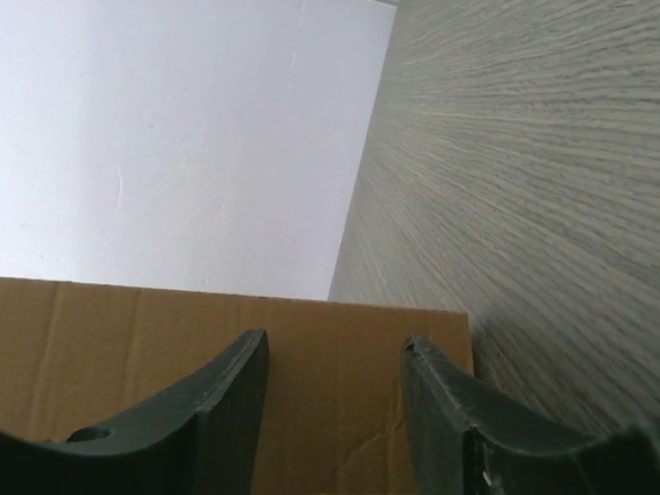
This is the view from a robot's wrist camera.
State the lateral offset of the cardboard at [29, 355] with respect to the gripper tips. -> Looks like 8.2 cm to the left.
